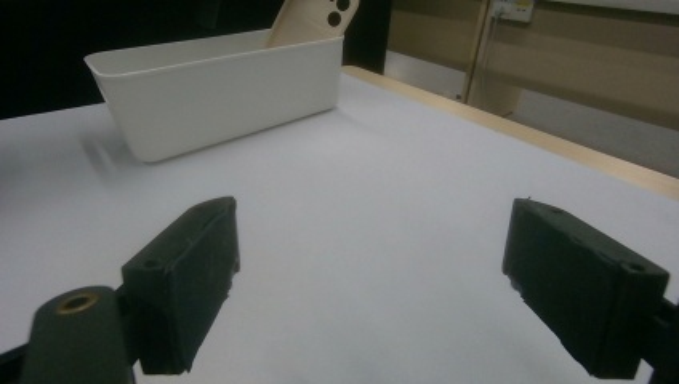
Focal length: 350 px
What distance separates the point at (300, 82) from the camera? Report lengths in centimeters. ~41.7 centimeters
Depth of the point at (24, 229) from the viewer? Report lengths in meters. ~0.275 meters
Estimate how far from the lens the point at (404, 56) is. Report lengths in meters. ~1.965 meters
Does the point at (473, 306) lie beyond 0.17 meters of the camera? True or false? true
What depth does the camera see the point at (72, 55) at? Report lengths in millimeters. ~659 millimeters
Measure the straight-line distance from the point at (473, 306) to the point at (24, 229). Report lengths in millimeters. ~343 millimeters
